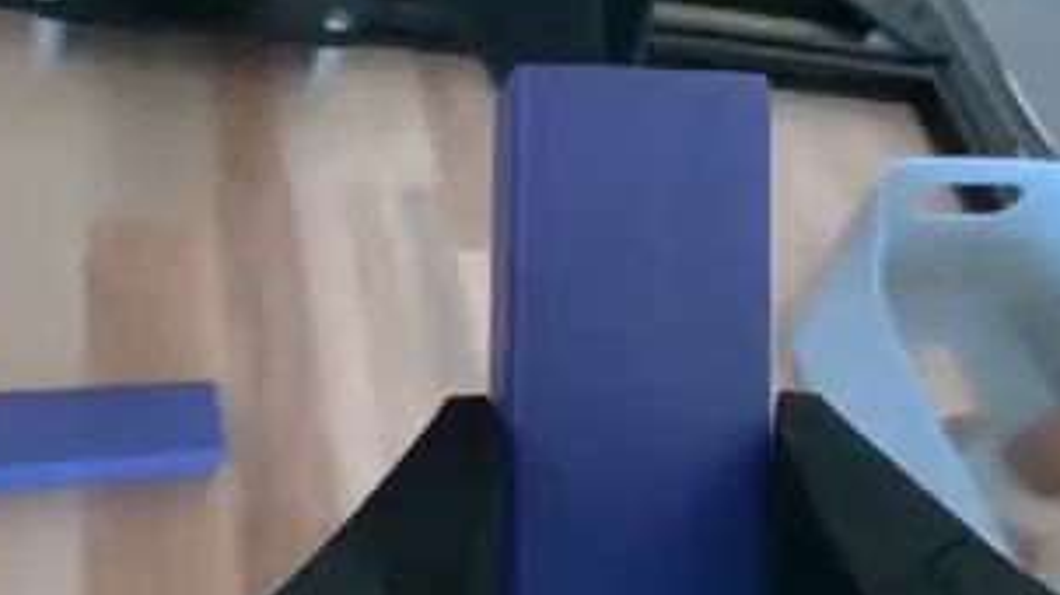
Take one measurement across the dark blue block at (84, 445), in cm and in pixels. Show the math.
True size ≈ 2.6 cm
Edge pixels: (82, 391), (86, 482)
Size in the image = √((86 − 82)² + (482 − 391)²) = 91 px
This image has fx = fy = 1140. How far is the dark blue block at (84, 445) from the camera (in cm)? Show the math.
Depth = focal length × true size / size in the image = 1140 × 2.6 / 91 = 32.6 cm
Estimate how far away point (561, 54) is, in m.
0.14
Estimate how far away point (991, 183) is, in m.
0.45
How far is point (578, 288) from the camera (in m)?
0.10
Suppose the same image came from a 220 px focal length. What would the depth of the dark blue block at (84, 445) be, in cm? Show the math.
Depth = focal length × true size / size in the image = 220 × 2.6 / 91 = 6.3 cm
